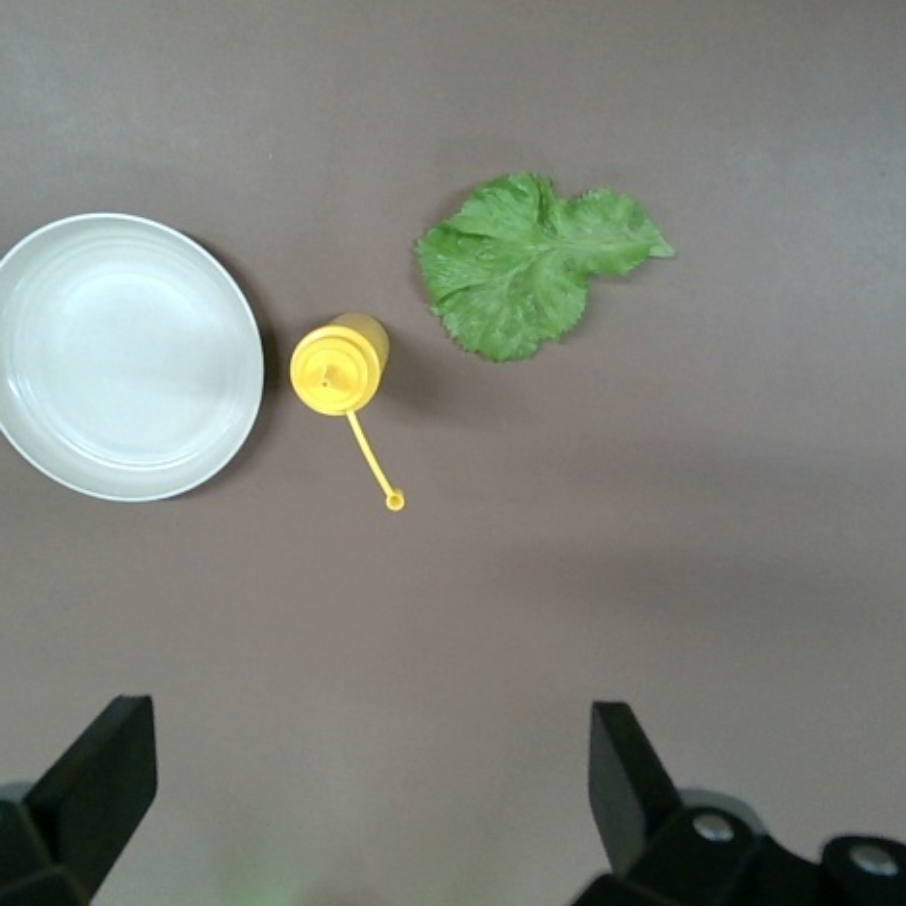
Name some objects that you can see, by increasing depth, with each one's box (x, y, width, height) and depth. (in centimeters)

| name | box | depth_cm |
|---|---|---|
| yellow squeeze bottle | [290, 314, 116, 198] | 38.1 |
| green lettuce leaf | [415, 173, 260, 189] | 51.0 |

